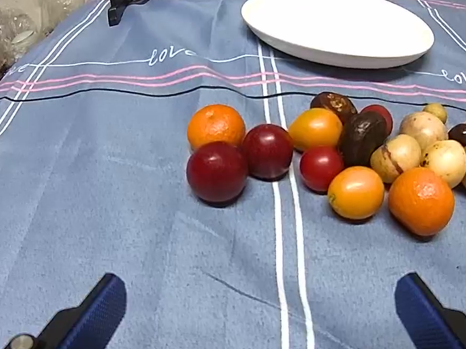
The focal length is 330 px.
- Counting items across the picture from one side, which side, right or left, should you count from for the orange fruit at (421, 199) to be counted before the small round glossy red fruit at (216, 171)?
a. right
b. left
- a
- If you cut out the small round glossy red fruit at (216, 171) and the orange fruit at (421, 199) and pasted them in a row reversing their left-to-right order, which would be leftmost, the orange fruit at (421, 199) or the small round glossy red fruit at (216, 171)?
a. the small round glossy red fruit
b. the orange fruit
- b
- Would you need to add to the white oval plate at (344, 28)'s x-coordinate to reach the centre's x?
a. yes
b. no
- b
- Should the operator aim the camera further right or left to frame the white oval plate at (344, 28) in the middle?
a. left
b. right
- b
